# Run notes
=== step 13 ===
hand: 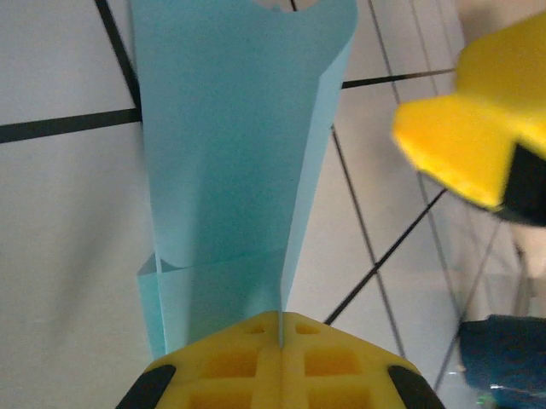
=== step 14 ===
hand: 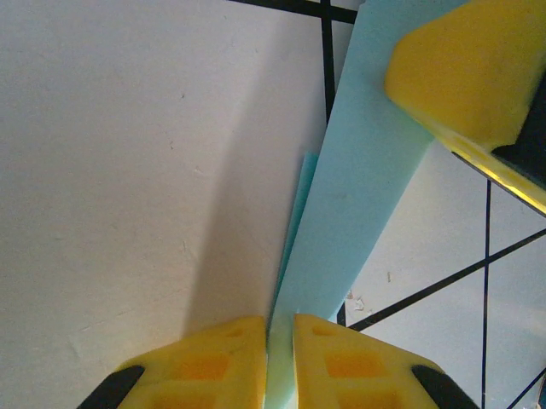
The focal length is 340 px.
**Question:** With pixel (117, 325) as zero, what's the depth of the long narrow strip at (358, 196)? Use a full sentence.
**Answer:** The depth of the long narrow strip at (358, 196) exceeds that of pixel (117, 325) by 2.7 cm.

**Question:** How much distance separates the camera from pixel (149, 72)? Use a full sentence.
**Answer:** Seen from the camera, pixel (149, 72) lies at a depth of 7.1 cm.

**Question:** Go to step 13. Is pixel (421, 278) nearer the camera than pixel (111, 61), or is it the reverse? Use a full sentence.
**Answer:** Of pixel (111, 61) and pixel (421, 278), the one nearer the lens is pixel (111, 61).

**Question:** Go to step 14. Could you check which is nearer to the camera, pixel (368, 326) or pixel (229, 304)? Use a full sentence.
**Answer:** Comparing pixel (368, 326) and pixel (229, 304), the smaller distance from the camera belongs to pixel (229, 304).

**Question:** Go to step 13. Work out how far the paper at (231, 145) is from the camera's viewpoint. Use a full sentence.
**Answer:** Along the camera's viewing axis, the paper at (231, 145) is 11.9 cm out.

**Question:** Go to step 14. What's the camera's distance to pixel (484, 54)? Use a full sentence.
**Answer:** The distance between the lens and pixel (484, 54) is 6.6 cm.

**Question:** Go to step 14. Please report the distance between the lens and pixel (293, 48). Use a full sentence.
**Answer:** Pixel (293, 48) is at a depth of 9.0 cm.

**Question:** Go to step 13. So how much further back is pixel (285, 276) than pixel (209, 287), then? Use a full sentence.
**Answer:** Taking pixel (209, 287) as the reference, pixel (285, 276) is farther away by 2.8 cm.

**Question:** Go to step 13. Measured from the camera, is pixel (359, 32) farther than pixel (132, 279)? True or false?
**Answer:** true

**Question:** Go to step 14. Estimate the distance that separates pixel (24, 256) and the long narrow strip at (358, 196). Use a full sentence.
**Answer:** The straight-line distance between pixel (24, 256) and the long narrow strip at (358, 196) is 8.2 cm.

